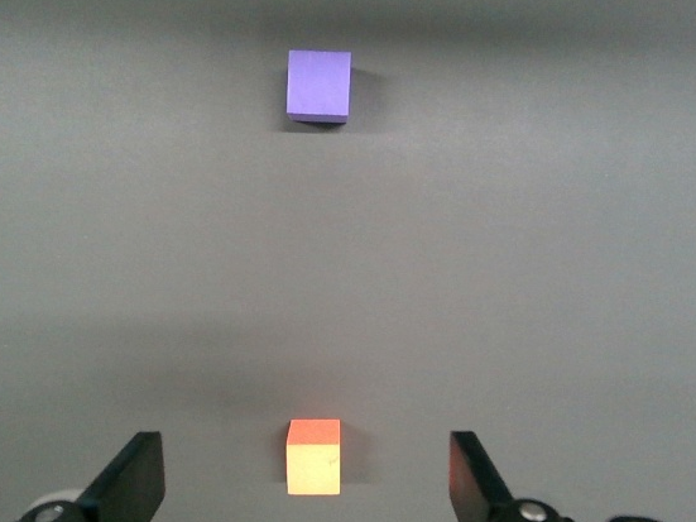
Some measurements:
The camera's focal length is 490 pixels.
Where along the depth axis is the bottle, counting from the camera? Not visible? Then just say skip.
skip
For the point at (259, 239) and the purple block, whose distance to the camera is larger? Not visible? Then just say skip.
the point at (259, 239)
